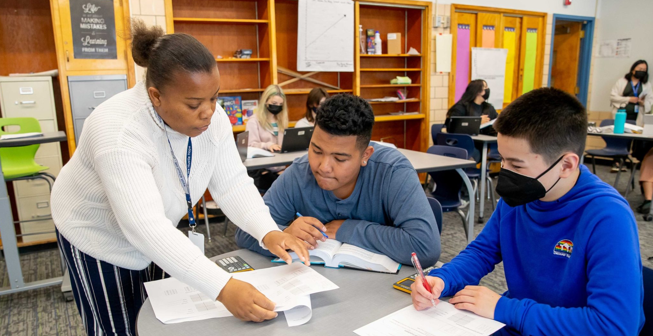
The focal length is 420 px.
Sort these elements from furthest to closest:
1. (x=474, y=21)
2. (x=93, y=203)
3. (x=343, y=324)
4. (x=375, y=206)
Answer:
(x=474, y=21), (x=375, y=206), (x=93, y=203), (x=343, y=324)

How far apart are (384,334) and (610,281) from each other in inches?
18.2

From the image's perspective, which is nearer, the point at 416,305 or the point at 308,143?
the point at 416,305

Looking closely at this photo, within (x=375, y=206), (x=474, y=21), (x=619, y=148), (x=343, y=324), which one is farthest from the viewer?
(x=474, y=21)

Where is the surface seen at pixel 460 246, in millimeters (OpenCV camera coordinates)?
(1067, 627, 3380)

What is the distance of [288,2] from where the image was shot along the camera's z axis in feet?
15.9

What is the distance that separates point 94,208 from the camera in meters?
1.14

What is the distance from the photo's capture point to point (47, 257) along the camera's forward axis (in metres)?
3.43

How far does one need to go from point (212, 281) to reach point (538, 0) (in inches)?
275

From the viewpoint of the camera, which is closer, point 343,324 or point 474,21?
point 343,324

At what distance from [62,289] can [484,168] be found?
11.8 ft

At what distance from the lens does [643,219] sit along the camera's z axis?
3.98m

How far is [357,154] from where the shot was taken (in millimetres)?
1372

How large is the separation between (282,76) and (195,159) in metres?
3.97

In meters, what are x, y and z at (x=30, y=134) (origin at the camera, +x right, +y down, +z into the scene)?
(-1.73, -0.20, 2.47)

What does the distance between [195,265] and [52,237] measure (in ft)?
11.3

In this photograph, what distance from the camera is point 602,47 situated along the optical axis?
709cm

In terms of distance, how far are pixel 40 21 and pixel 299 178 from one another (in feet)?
11.9

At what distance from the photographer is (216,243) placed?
355 cm

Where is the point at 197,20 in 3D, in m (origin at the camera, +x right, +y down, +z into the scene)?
(-1.27, -1.45, 4.17)

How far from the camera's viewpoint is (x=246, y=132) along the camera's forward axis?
10.2ft

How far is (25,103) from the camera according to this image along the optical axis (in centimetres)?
341

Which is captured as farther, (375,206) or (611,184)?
(611,184)
